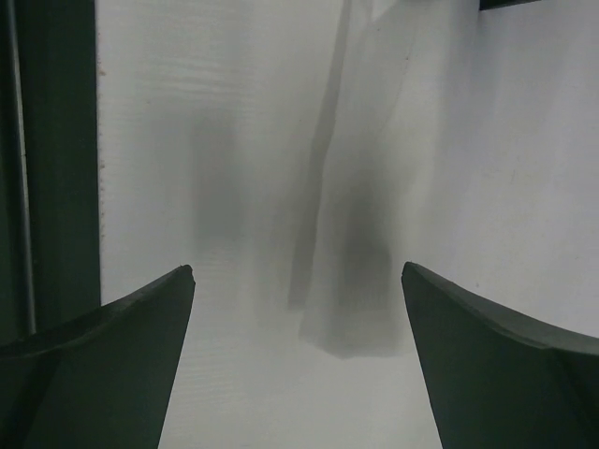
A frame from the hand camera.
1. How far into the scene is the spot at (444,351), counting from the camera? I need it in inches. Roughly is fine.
It's about 4 inches away.
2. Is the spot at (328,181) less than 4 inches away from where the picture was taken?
no
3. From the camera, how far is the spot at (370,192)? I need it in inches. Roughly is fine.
Depth: 9 inches.
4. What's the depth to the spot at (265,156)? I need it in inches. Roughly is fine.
Estimated at 8 inches.
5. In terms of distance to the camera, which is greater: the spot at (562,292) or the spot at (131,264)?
The spot at (562,292) is further away.
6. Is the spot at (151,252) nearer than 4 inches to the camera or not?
no
